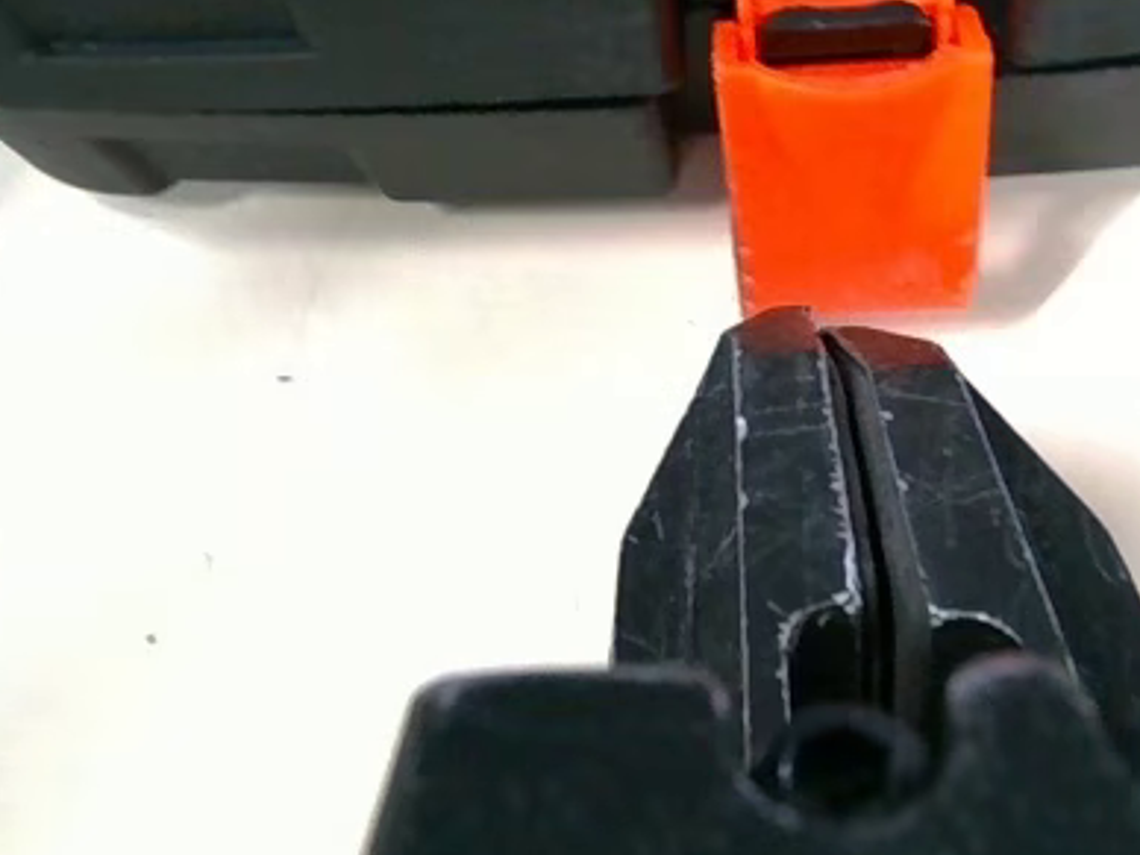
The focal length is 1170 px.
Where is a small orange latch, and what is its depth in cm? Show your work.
Pixel: (847, 168)
Endpoints: (725, 149), (992, 133)
Apparent span = sqrt((992 - 725)**2 + (149 - 133)**2) = 267 px
Physical span ~ 2.7 cm
Depth = focal length * physical span / apparent span = 1170 * 2.7 / 267 = 11.8 cm
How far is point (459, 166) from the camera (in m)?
0.142
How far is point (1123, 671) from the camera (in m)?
0.066
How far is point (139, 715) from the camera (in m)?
0.124
